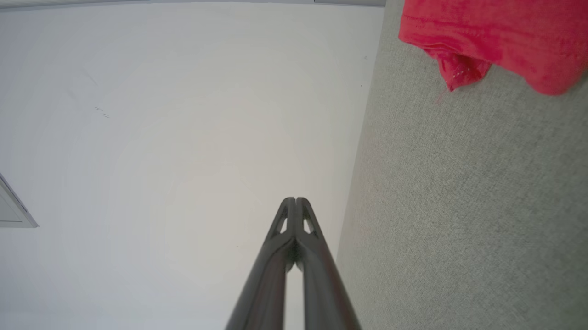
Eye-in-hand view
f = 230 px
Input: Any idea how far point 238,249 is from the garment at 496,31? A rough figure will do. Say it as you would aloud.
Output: Twenty-eight inches.
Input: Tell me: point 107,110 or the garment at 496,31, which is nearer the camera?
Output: The garment at 496,31.
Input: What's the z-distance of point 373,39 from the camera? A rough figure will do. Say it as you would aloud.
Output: Twenty inches.
